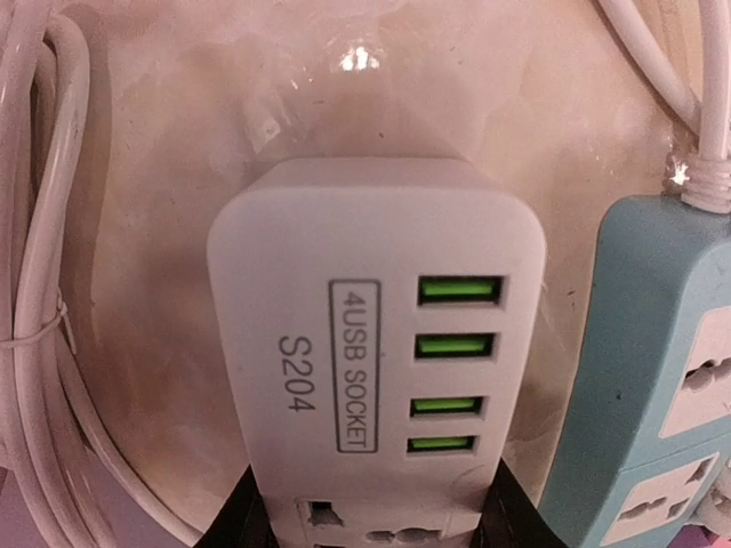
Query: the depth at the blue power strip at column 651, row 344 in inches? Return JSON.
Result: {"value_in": 2.6}
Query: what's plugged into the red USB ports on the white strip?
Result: Nothing, and the ports are green.
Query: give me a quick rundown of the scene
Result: A white power strip with USB ports is in the middle, with its lower end between the dark gripper fingers. A light blue power strip sits on the right, and a bundle of white cable runs down the left. Everything is over a shiny pinkish-beige surface.
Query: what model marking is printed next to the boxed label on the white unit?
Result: It's marked S204.
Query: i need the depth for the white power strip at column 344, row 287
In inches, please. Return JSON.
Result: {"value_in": 2.2}
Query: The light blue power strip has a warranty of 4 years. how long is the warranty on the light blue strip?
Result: Its warranty is 4 years.
